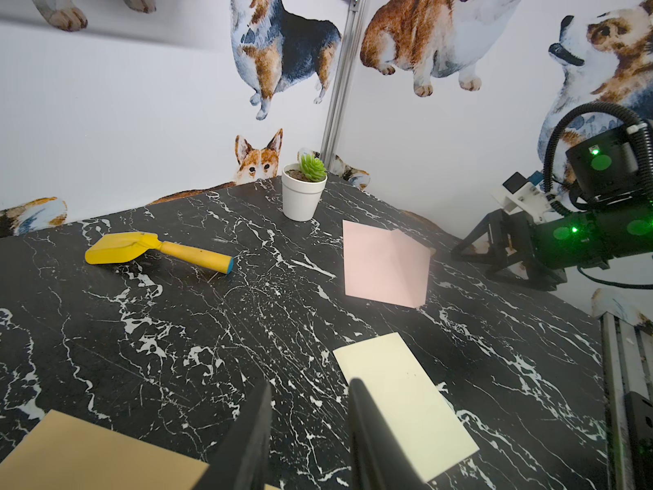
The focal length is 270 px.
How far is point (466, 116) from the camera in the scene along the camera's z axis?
1.966ft

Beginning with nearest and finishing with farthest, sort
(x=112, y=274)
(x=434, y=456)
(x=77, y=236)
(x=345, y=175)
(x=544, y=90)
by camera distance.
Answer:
(x=434, y=456) → (x=112, y=274) → (x=77, y=236) → (x=544, y=90) → (x=345, y=175)

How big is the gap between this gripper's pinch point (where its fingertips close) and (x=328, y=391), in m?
0.234

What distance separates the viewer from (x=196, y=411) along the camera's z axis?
0.851 ft

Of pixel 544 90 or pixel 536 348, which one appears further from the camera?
pixel 544 90

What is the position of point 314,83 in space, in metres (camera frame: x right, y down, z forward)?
(-0.034, -0.388, 0.695)

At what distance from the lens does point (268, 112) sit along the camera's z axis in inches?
24.99

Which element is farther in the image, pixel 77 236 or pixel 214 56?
pixel 214 56

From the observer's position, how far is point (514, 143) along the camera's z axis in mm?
562

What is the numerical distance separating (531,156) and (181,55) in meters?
0.669

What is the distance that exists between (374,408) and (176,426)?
0.251 meters

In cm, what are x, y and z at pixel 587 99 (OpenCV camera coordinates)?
(44.2, -23.1, 48.5)

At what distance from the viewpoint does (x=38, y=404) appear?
232mm

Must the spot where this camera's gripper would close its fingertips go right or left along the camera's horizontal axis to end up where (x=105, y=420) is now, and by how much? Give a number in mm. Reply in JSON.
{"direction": "left", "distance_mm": 192}

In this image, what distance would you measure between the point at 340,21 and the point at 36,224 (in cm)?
73.4

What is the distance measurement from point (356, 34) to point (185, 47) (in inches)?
17.22

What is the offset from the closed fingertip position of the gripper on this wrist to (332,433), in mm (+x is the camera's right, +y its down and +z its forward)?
(10, 125, 179)

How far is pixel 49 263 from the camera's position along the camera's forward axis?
344 millimetres

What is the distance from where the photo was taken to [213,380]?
0.935 feet

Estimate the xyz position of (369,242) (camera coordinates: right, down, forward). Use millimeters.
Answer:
(84, -6, 559)

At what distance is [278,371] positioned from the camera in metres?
0.309

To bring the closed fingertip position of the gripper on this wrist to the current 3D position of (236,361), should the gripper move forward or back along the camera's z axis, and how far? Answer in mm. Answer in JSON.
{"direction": "forward", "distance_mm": 211}

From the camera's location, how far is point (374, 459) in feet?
0.209

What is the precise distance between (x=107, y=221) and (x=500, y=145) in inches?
29.54

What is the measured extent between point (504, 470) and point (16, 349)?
50.3cm

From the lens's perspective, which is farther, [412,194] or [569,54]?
[412,194]

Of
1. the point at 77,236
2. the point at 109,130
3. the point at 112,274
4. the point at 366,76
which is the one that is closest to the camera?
the point at 112,274
